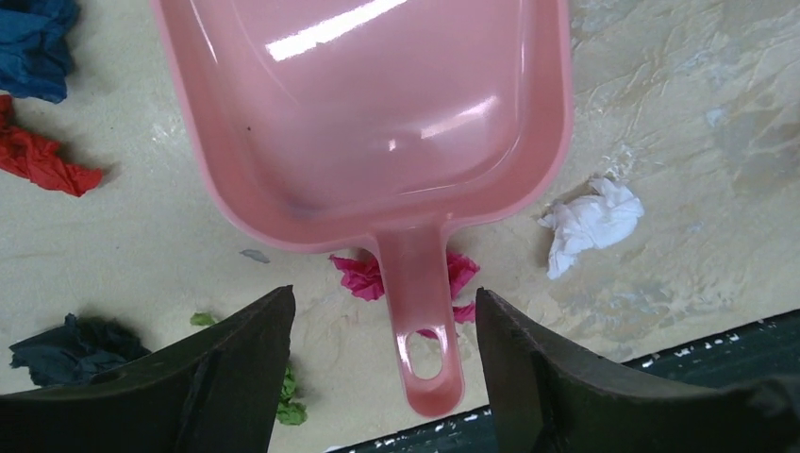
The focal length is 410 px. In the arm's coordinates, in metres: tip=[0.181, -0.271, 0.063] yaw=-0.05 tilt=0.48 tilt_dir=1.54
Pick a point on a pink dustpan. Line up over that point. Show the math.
Pink dustpan: at (378, 109)
Spot straight below the gripper: (386, 278)
Error right in the picture ≈ -0.005 m
Error up in the picture ≈ 0.062 m
Picture right, in the arm's axes = (cos(yaw), sin(yaw)) = (cos(-0.05), sin(-0.05)) = (0.999, -0.050)
Picture up, in the arm's axes = (-sin(yaw), cos(yaw)) = (0.050, 0.999)
Move = error right · picture right + error up · picture up = -0.005 · (0.999, -0.050) + 0.062 · (0.050, 0.999) = (-0.002, 0.062) m
Target = tip + move = (0.181, -0.271) + (-0.002, 0.062) = (0.179, -0.209) m
Length of the move = √((-0.002)² + 0.062²) = 0.062 m
Lined up before the move (within 0.02 m)? 0.062 ≥ 0.02, so no
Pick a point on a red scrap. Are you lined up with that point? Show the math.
Red scrap: at (28, 159)
Spot straight below the gripper: (386, 278)
Error right in the picture ≈ -0.152 m
Error up in the picture ≈ 0.040 m
Picture right, in the arm's axes = (cos(yaw), sin(yaw)) = (cos(-0.05), sin(-0.05)) = (0.999, -0.050)
Picture up, in the arm's axes = (-sin(yaw), cos(yaw)) = (0.050, 0.999)
Move = error right · picture right + error up · picture up = -0.152 · (0.999, -0.050) + 0.040 · (0.050, 0.999) = (-0.150, 0.048) m
Target = tip + move = (0.181, -0.271) + (-0.150, 0.048) = (0.031, -0.223) m
Length of the move = √((-0.150)² + 0.048²) = 0.157 m
Lined up (within 0.02 m)? 0.157 ≥ 0.02, so no
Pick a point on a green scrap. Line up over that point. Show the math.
Green scrap: at (292, 415)
Spot straight below the gripper: (386, 278)
Error right in the picture ≈ -0.053 m
Error up in the picture ≈ -0.100 m
Picture right, in the arm's axes = (cos(yaw), sin(yaw)) = (cos(-0.05), sin(-0.05)) = (0.999, -0.050)
Picture up, in the arm's axes = (-sin(yaw), cos(yaw)) = (0.050, 0.999)
Move = error right · picture right + error up · picture up = -0.053 · (0.999, -0.050) + (-0.100) · (0.050, 0.999) = (-0.058, -0.097) m
Target = tip + move = (0.181, -0.271) + (-0.058, -0.097) = (0.123, -0.368) m
Length of the move = √((-0.058)² + (-0.097)²) = 0.113 m
Lined up before the move (within 0.02 m)? 0.113 ≥ 0.02, so no
